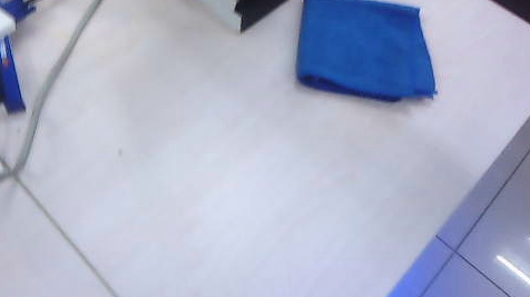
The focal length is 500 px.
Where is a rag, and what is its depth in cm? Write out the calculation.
Pixel: (365, 47)
Edge pixels: (298, 40), (430, 57)
Apparent span = √((430 - 298)² + (57 - 40)²) = 133 px
True span ≈ 16.5 cm
Distance from the camera = focal length × true span / apparent span = 500 × 16.5 / 133 = 62.0 cm
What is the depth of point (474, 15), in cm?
70.1
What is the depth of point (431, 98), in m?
0.618
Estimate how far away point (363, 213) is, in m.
0.531
